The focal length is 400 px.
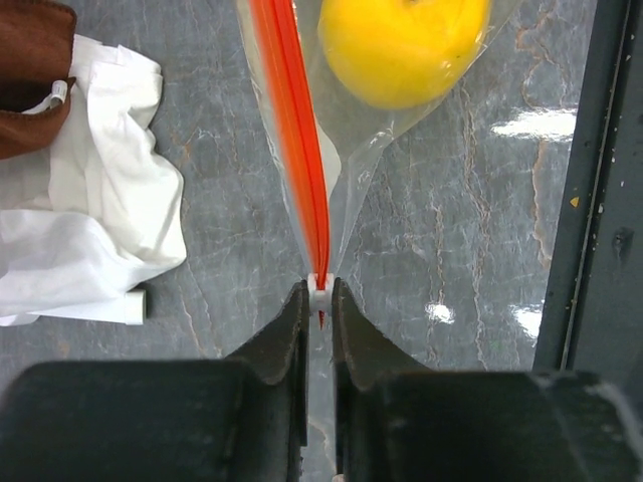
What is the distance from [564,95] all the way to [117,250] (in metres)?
0.340

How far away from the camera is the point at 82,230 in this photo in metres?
0.301

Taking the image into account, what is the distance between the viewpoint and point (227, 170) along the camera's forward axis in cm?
33.1

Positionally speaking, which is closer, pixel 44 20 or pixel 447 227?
pixel 447 227

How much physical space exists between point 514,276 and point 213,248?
9.32 inches

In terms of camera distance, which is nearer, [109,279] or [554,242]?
[554,242]

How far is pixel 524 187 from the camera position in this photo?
0.254 meters

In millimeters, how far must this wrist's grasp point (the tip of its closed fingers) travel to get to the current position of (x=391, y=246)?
146

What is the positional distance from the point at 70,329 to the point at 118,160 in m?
0.197

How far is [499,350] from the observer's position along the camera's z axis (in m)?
0.263

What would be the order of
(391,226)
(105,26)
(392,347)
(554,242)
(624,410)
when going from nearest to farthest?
(624,410) < (392,347) < (554,242) < (391,226) < (105,26)

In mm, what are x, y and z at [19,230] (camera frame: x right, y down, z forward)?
(-211, -8, 266)

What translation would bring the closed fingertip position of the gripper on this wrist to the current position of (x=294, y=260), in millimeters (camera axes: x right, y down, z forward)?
(-24, -4, 164)

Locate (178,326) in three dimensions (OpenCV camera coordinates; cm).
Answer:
(-13.5, 7.7, 35.7)

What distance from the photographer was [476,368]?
26.9 cm

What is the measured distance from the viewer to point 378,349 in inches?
3.44

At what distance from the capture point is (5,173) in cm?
39.3

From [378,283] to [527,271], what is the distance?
0.100m

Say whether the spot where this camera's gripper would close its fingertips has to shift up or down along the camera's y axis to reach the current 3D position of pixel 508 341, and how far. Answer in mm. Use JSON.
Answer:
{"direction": "down", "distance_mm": 48}

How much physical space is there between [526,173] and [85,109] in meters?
0.366

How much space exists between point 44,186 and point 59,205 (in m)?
0.044

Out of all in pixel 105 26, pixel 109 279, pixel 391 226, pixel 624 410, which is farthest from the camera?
pixel 105 26

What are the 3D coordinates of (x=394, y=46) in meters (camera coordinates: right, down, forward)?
(0.031, -0.091, 0.181)

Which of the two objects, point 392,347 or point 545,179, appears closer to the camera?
point 392,347

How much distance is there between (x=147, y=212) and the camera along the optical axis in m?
0.339

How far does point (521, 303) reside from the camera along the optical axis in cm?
25.8

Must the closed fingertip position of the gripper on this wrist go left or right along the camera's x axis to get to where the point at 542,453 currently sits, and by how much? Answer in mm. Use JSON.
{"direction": "right", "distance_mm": 18}
